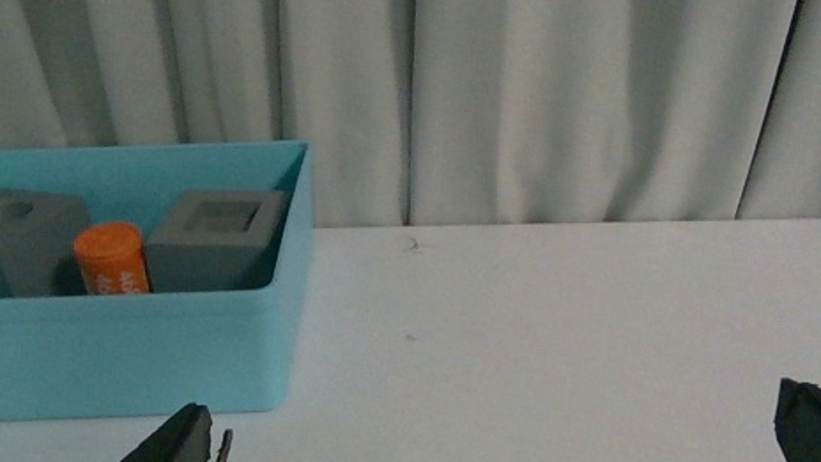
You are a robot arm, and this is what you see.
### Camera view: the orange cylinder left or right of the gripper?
left

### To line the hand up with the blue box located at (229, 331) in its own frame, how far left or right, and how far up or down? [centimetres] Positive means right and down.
(-11.9, 18.7)

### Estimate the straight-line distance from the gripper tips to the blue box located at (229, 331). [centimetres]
34.9

